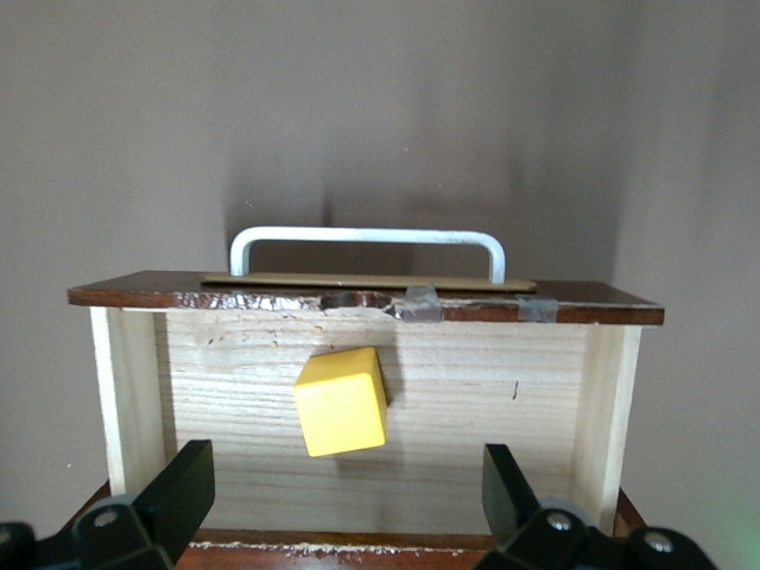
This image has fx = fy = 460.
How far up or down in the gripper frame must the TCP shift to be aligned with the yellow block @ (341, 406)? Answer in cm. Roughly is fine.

down by 3 cm

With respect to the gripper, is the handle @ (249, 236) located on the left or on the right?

left

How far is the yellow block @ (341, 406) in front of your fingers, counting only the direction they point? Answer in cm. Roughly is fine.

roughly 11 cm

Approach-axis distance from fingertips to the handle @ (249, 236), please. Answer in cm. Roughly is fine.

roughly 12 cm

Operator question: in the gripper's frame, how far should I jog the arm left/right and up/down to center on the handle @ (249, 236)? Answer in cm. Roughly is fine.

left by 7 cm, then up by 8 cm

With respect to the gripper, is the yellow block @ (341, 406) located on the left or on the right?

left

